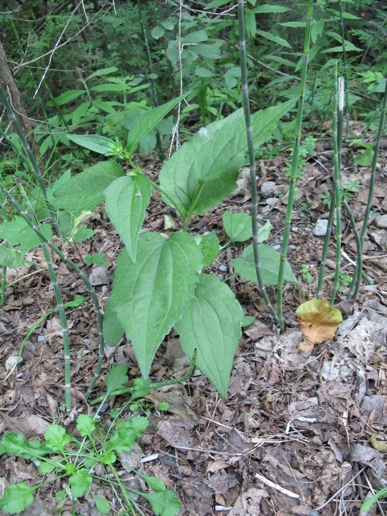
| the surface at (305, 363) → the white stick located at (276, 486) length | 6.5 inches |
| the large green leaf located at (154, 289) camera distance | 21.6 inches |
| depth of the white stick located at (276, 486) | 22.5 inches |
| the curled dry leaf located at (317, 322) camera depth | 26.5 inches |
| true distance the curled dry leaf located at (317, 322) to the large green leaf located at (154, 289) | 10.0 inches |
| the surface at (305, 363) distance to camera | 26.3 inches |
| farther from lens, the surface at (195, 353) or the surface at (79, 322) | the surface at (79, 322) |
